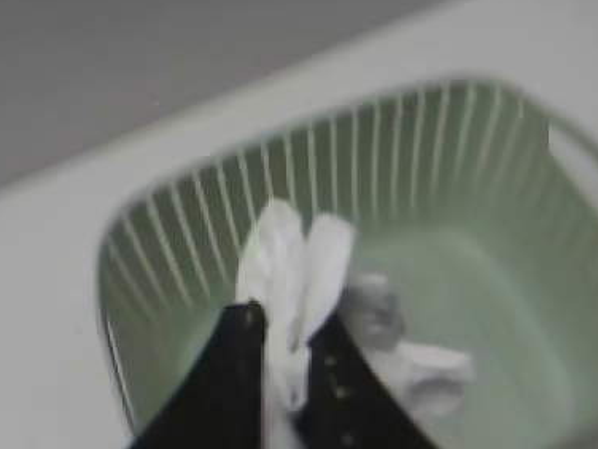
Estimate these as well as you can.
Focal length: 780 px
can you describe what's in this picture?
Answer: a dark gripper is holding some crumpled white material, maybe tissue or cloth, over a muted green basket with slatted sides. the basket sits on a pale surface with a grey area behind it. the whole shot is pretty blurry.
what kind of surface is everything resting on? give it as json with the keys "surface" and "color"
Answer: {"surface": "flat, plain surface, maybe a tabletop", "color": "white or pale grey"}
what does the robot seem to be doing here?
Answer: moving crumpled white material into or out of a basket
Need depth of the sage-green lattice basket near [484, 144] from the camera.
Answer: Approximately 45.4 cm.
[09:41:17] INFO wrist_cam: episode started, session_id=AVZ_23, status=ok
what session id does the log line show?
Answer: the session id in the log is AVZ_23.
